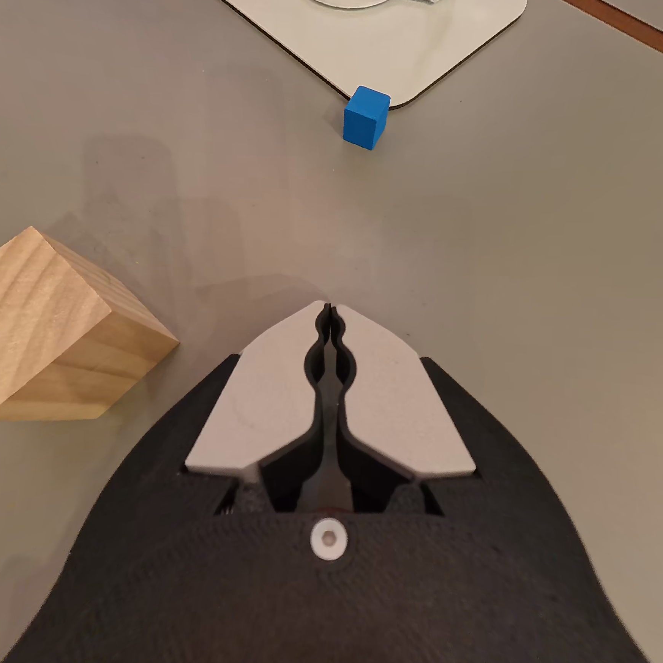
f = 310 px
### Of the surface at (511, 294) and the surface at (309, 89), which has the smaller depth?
Comparing how far the surface at (511, 294) and the surface at (309, 89) are from the camera, the nearer is the surface at (511, 294).

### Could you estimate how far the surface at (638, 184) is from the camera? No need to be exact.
The surface at (638, 184) appears at a camera distance of 0.18 metres.

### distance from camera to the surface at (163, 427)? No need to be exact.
By my estimate, the surface at (163, 427) is 0.07 metres from the camera.

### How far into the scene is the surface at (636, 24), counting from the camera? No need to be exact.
The distance from the camera to the surface at (636, 24) is 0.22 metres.

